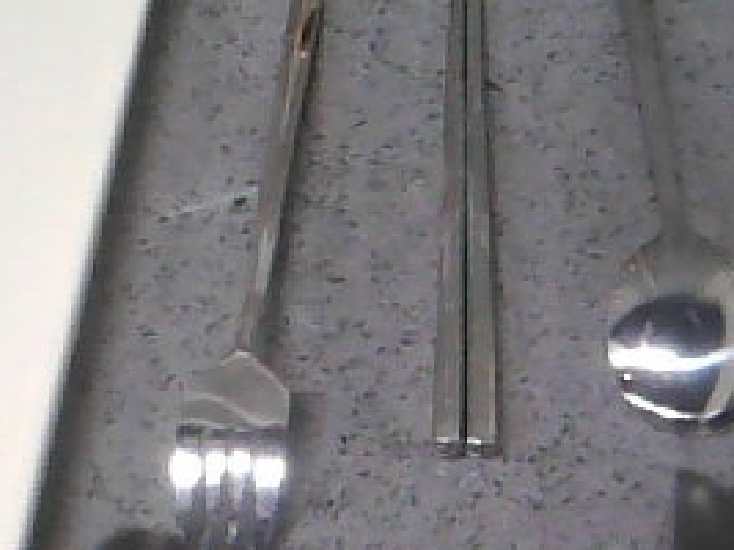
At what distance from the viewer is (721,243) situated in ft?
1.09

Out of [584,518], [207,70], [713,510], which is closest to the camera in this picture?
[713,510]

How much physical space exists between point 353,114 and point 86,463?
0.395ft

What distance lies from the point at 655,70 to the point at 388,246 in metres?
0.09

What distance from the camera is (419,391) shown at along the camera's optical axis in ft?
1.02

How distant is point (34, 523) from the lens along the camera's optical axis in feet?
0.96

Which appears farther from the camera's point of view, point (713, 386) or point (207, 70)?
point (207, 70)

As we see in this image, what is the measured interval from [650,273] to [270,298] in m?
0.09

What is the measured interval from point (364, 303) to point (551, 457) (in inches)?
2.37

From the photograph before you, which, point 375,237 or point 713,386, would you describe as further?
point 375,237

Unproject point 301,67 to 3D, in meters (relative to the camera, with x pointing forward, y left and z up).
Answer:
(0.370, 0.018, 0.057)

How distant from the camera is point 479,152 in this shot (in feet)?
1.15

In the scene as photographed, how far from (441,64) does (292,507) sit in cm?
14.1

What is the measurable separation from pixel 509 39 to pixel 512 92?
0.069ft

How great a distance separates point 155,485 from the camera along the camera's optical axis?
29.9cm

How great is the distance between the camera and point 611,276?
328 millimetres

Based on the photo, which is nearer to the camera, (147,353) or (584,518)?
(584,518)

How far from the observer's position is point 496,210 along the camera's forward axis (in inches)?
13.48

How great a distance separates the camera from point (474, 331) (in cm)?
31.7

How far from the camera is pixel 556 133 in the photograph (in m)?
0.36

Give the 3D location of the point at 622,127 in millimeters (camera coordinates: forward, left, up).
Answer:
(358, -68, 39)

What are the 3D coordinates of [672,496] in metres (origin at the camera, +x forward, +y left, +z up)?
(0.291, -0.066, -0.048)

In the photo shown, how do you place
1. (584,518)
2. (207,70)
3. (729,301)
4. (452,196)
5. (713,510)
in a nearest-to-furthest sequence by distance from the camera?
(713,510) → (584,518) → (729,301) → (452,196) → (207,70)
